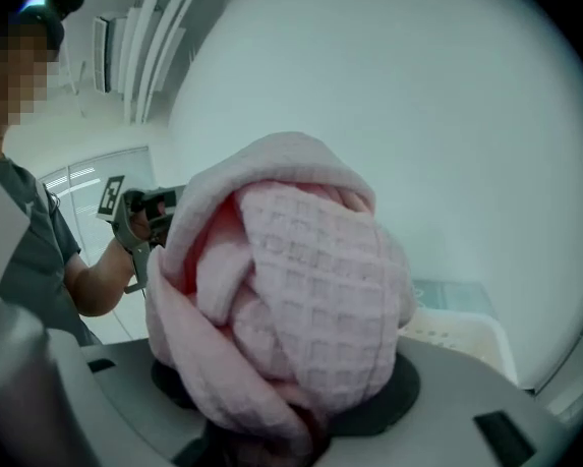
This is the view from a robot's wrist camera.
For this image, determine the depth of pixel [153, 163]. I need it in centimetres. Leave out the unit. 143.6
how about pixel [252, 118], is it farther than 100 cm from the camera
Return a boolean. False
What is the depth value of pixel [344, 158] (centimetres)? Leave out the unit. 50.5
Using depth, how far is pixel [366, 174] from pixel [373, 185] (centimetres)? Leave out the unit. 4.4
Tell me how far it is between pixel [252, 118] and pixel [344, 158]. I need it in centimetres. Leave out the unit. 52.0
